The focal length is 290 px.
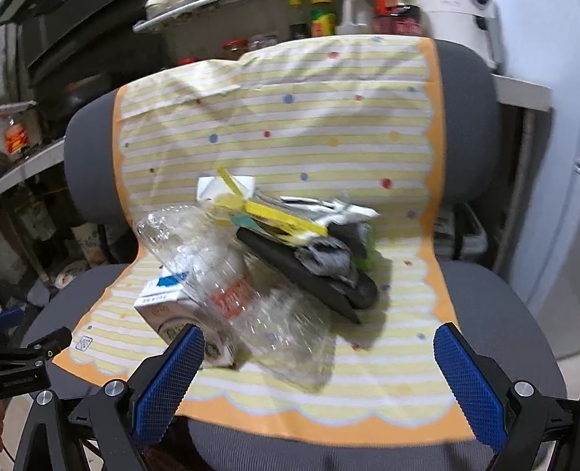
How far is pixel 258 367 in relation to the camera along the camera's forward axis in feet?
0.956

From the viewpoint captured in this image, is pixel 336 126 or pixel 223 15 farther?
pixel 223 15

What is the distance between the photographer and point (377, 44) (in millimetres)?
355

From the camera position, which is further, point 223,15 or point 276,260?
point 223,15

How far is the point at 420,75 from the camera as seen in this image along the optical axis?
0.347 meters

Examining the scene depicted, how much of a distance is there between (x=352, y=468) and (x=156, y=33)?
1.169m

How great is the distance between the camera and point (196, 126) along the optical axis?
0.439 metres

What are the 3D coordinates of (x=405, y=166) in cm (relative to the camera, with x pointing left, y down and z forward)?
(-16.7, -10.3, 39.2)

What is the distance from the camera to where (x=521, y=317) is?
271 millimetres

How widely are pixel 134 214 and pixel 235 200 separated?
0.348 metres

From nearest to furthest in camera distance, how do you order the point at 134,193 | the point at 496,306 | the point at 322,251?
the point at 322,251
the point at 496,306
the point at 134,193

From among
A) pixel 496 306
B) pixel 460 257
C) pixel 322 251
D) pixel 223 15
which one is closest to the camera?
pixel 322 251

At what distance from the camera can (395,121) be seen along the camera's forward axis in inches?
14.70

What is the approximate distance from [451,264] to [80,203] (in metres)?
0.754

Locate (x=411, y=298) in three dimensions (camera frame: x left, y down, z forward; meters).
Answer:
(-0.162, 0.085, 0.357)

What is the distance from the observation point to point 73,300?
0.450 m

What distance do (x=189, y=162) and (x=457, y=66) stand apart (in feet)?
1.509

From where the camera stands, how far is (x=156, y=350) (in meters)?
0.323

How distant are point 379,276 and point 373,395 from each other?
199mm

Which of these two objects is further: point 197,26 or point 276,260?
point 197,26

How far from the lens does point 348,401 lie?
24.7cm

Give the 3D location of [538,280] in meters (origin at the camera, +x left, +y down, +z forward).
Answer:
(-0.555, 0.096, 0.467)

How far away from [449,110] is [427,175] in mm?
108
